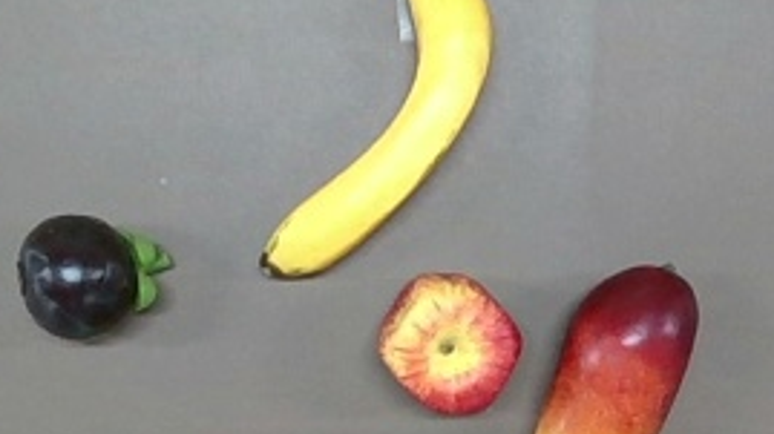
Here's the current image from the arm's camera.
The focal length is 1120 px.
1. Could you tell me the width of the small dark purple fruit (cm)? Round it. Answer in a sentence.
The small dark purple fruit is approximately 7 cm in width.
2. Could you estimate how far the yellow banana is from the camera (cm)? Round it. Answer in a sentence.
The distance from the camera to the yellow banana is 56 cm.
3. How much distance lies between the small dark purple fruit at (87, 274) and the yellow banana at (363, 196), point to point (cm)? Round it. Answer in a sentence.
From the small dark purple fruit at (87, 274) to the yellow banana at (363, 196) it is 14 cm.
